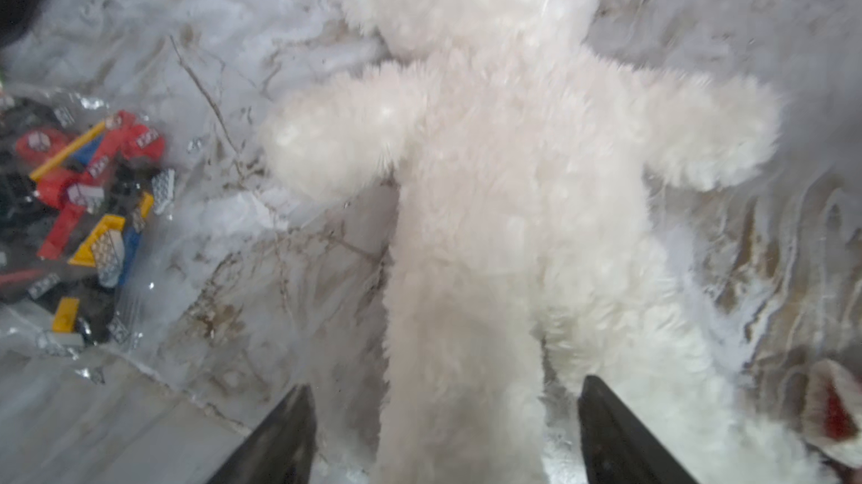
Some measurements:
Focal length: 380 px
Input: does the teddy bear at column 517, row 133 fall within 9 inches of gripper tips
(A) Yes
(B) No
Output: (A)
